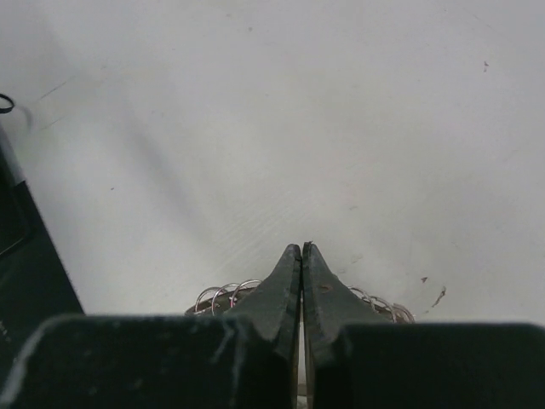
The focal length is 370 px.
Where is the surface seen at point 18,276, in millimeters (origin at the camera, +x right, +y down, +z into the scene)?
(-220, 63, 338)

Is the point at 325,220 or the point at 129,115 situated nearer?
the point at 325,220

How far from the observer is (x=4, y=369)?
30.9 cm

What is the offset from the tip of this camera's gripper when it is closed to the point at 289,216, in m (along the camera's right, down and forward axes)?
(0.002, -0.009, 0.155)

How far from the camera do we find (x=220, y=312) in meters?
0.281

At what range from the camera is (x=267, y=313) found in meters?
0.080

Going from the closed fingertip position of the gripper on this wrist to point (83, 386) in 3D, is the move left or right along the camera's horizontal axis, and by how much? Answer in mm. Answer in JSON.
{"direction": "left", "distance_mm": 28}

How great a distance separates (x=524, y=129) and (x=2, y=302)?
465mm

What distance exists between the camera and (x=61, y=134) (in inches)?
15.32

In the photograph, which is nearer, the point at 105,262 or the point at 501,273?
the point at 501,273

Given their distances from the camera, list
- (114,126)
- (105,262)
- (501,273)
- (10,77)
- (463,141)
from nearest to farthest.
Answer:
(501,273) < (463,141) < (105,262) < (114,126) < (10,77)

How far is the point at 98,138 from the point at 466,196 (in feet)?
1.127

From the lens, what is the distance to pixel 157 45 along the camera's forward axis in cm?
41.0

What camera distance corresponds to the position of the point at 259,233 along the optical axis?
0.304 m

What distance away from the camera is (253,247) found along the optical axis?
301mm

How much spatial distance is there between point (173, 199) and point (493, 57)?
1.040 feet

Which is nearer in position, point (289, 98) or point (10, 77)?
point (289, 98)

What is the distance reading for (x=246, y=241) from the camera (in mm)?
303

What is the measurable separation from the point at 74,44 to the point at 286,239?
344mm

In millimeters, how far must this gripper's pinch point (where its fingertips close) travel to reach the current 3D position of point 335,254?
142

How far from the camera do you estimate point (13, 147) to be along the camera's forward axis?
396mm

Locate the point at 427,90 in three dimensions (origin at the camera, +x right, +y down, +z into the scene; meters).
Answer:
(0.140, -0.103, 0.320)

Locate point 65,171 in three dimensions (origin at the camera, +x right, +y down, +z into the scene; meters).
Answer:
(-0.198, -0.031, 0.370)

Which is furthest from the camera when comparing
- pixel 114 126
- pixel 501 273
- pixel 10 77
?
pixel 10 77

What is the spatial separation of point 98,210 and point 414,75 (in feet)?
1.029

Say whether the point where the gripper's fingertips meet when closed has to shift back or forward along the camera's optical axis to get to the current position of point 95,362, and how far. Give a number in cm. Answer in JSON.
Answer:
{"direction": "back", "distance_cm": 11.7}

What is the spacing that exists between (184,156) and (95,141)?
0.097 metres
